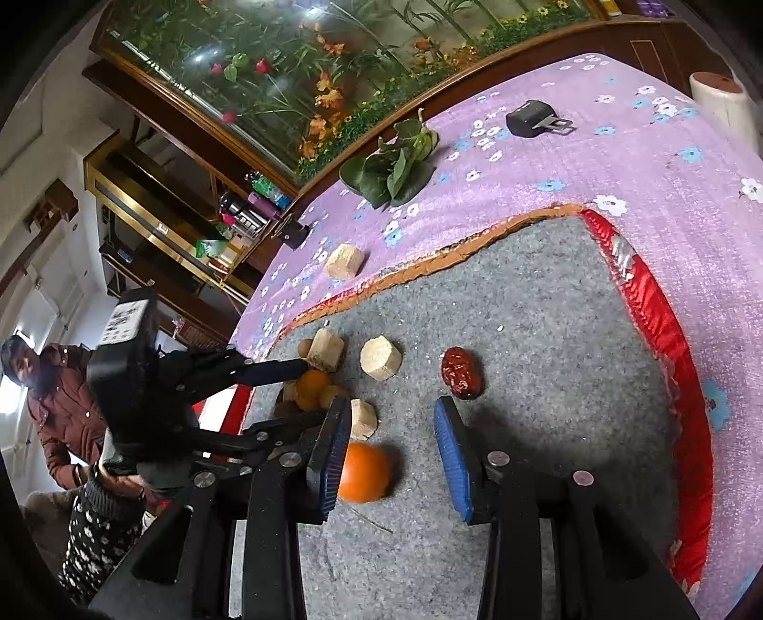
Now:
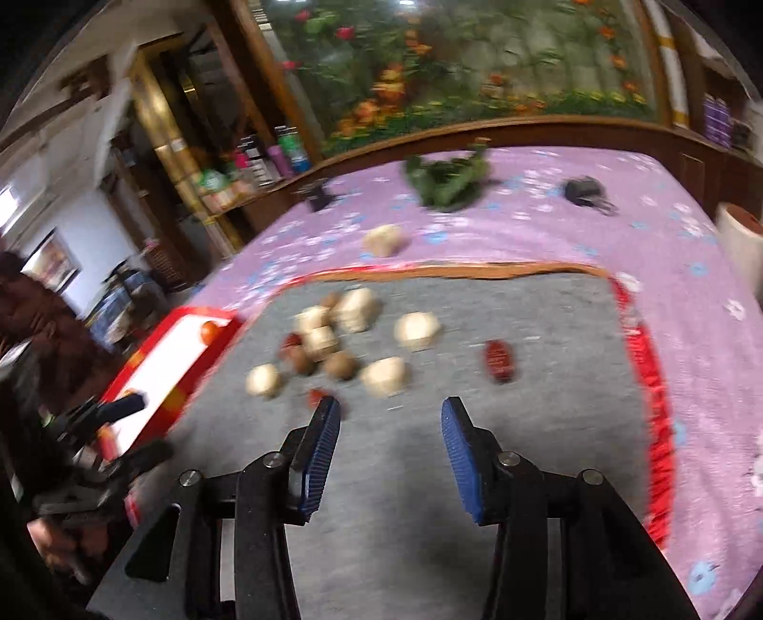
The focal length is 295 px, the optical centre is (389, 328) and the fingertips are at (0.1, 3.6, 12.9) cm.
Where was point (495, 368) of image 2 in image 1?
[456, 386]
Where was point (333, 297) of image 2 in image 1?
[307, 343]
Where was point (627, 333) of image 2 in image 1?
[619, 280]
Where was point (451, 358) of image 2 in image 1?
[415, 380]
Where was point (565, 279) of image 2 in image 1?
[528, 235]
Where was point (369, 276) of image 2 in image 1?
[337, 306]
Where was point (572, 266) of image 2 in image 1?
[532, 215]
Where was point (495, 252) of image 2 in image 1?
[447, 232]
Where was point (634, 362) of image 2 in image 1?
[637, 320]
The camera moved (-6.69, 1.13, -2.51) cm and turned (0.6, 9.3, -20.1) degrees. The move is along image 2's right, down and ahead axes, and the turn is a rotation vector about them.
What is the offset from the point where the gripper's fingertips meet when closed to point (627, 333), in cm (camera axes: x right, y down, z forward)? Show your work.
In image 1: (619, 280)
Lens distortion: too large to triangulate
Estimated depth ≈ 14.8 cm
Right of the camera ≈ 15.9 cm
Down from the camera ≈ 0.3 cm
From the fingertips = (right, down, depth) - fingertips = (15.9, 0.3, 14.8) - (0.1, 3.6, 12.9) = (15.8, -3.3, 1.9) cm
Would the fingertips close on that exact spot? no
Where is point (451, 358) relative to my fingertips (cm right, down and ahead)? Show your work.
In image 1: (415, 380)
Lens distortion: small
Without the rotation = (415, 380) rotated by (-0.6, -9.3, 20.1) degrees = (348, 381)
Disparity in x = 348 - 451 = -103 px
Pixels from centre = 348 - 389 = -41 px
Depth = (focal length × move right - pixels from centre × move ahead) / disparity = (295 × (-6.69) - (-41) × (-2.51)) / (-103) = (-1973.55 - 102.91) / (-103) = -2076.46 / (-103) = 20.2 cm
Right of the camera = (x - centre x) × depth / focal length = (451 - 389) × 20.2 / 295 = 4.2 cm
Down from the camera = (y - centre y) × depth / focal length = (358 - 328) × 20.2 / 295 = 2.1 cm
From the fingertips = (right, down, depth) - fingertips = (4.2, 2.1, 20.2) - (0.1, 3.6, 12.9) = (4.1, -1.5, 7.3) cm
Would the fingertips close on that exact spot? no
